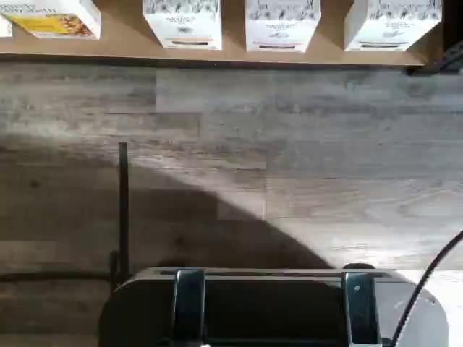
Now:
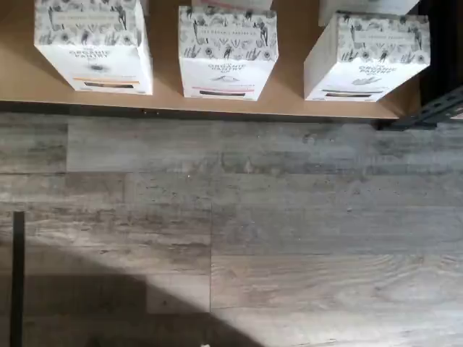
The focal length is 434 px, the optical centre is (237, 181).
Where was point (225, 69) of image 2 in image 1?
[279, 27]
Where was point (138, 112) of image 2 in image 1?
[211, 64]
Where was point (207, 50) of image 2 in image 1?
[266, 13]
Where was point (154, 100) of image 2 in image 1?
[223, 54]
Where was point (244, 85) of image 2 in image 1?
[294, 40]
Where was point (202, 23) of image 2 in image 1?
out of view
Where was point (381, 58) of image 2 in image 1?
[402, 15]
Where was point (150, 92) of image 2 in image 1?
[220, 48]
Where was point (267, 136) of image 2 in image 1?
[313, 82]
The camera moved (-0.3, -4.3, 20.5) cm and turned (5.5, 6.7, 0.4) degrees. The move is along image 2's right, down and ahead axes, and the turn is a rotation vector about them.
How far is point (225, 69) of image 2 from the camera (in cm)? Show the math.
Match in image 1: (279, 27)
Lens distortion: small
Corrected for the turn = (279, 27) rotated by (-5.5, -6.7, -0.4) degrees = (227, 73)
Shift in y = 73 − 69 = 4 px, too small to triangulate
Depth ≈ 55.9 cm
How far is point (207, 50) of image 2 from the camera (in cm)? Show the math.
Match in image 1: (266, 13)
Lens distortion: small
Corrected for the turn = (266, 13) rotated by (-5.5, -6.7, -0.4) degrees = (214, 59)
Shift in y = 59 − 50 = 9 px, too small to triangulate
Depth ≈ 53.0 cm
